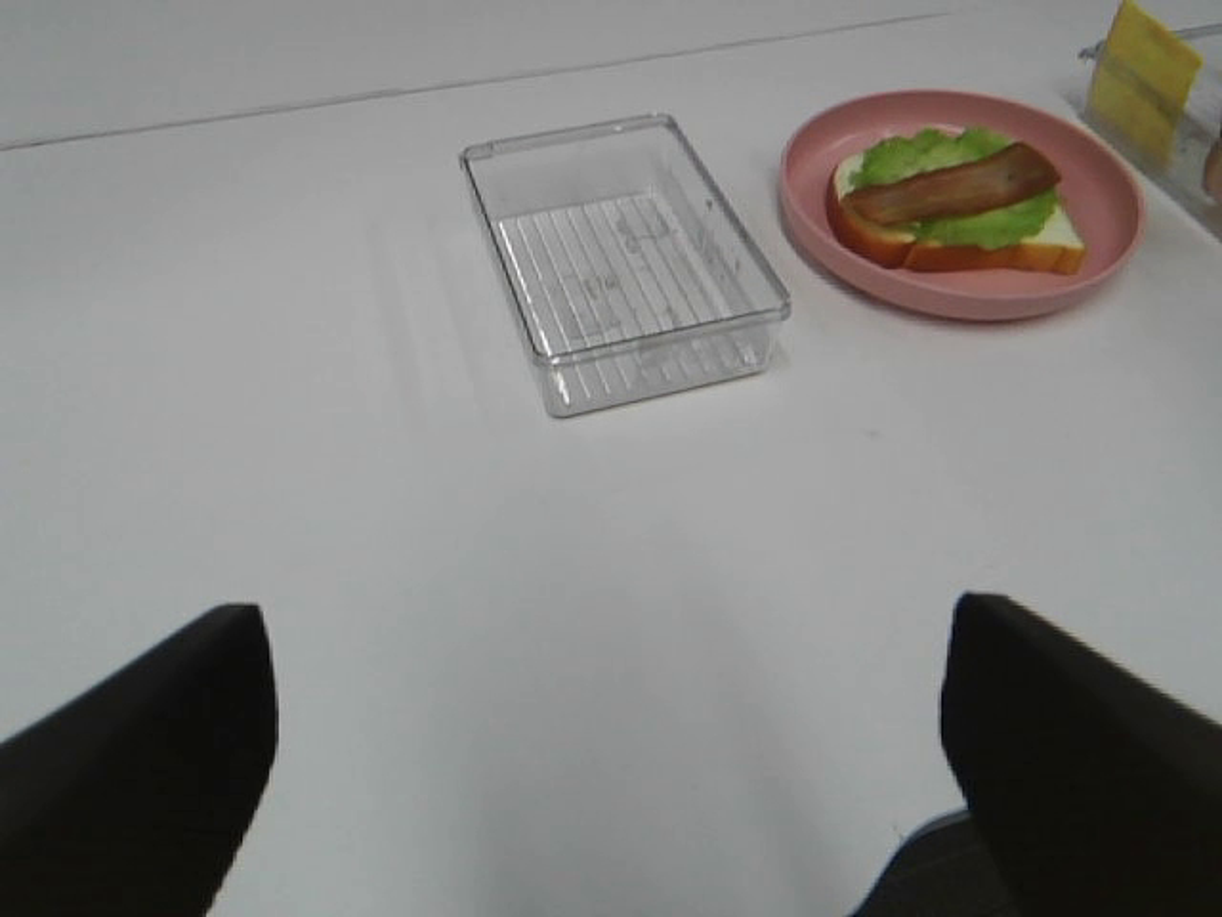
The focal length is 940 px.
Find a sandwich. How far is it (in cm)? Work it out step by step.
Position in the image: (936, 199)
Opposite edges: (827, 195), (1060, 201)
Span in the image = sqrt((1060 - 827)^2 + (201 - 195)^2) = 233 px
Real span: about 13.3 cm
Depth = focal length * real span / span in the image = 940 * 13.3 / 233 = 53.7 cm
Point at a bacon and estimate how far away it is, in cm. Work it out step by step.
Position in the image: (990, 182)
Opposite edges: (865, 217), (1049, 162)
Span in the image = sqrt((1049 - 865)^2 + (217 - 162)^2) = 192 px
Real span: about 11.8 cm
Depth = focal length * real span / span in the image = 940 * 11.8 / 192 = 57.8 cm
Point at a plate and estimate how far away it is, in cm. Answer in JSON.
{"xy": [1100, 195], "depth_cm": 57.2}
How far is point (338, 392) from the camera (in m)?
0.49
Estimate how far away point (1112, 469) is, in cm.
45.8
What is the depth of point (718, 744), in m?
0.37
